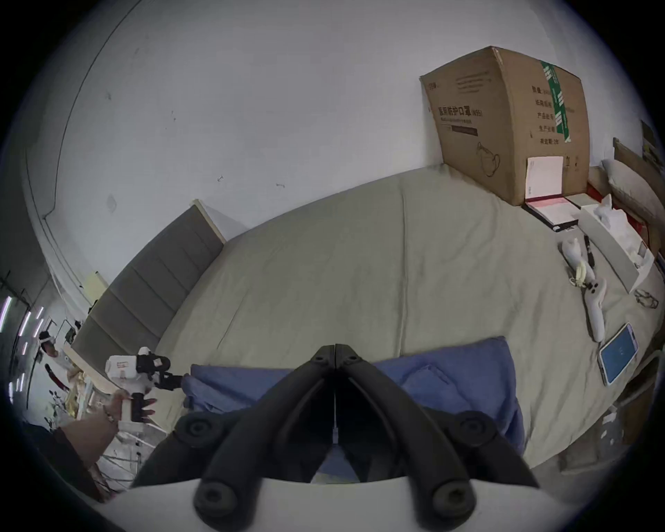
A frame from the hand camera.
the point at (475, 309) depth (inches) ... 11.3
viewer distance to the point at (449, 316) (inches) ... 11.8
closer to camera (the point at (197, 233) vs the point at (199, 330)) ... point at (199, 330)
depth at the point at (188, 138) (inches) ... 32.4
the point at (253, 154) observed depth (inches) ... 36.6
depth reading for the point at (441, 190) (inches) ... 25.4
